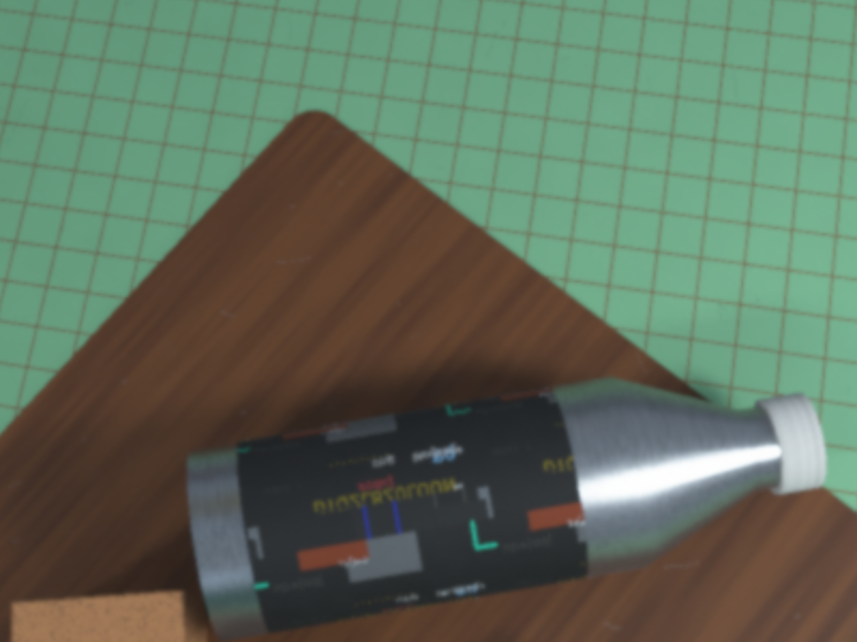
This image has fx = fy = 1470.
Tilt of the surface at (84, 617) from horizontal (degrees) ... 0
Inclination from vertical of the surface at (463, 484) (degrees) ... 88
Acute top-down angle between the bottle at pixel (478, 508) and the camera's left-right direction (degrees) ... 10
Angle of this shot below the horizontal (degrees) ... 72
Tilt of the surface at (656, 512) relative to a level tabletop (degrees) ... 44
